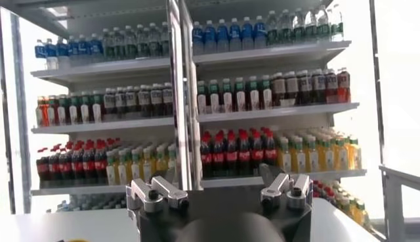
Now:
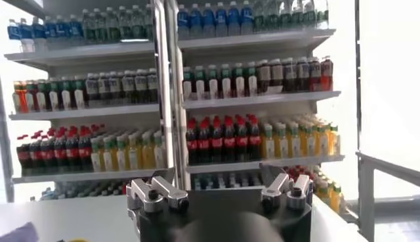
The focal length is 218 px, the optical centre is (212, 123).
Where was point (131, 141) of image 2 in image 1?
[146, 154]
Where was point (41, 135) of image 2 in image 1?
[59, 148]
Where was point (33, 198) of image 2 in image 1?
[49, 210]
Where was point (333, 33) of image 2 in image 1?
[349, 45]
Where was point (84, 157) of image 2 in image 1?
[100, 170]
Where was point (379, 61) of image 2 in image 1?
[398, 72]
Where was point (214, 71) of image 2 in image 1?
[228, 84]
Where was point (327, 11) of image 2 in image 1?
[341, 23]
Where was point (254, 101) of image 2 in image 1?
[269, 114]
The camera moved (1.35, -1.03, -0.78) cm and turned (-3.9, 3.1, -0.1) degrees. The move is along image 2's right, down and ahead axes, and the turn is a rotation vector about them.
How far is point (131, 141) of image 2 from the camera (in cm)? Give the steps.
Same point in image 1: (146, 154)
Lens distortion: small
Without the rotation = (146, 154) rotated by (3.9, -3.1, 0.1) degrees = (133, 139)
Parallax in x = 133 - 131 = 2 px, too small to triangulate
Depth ≈ 122.0 cm
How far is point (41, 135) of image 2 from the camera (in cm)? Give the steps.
Same point in image 1: (59, 148)
Lens distortion: small
Without the rotation = (59, 148) rotated by (3.9, -3.1, 0.1) degrees = (42, 133)
Parallax in y = 133 - 135 = -2 px, too small to triangulate
Depth ≈ 129.4 cm
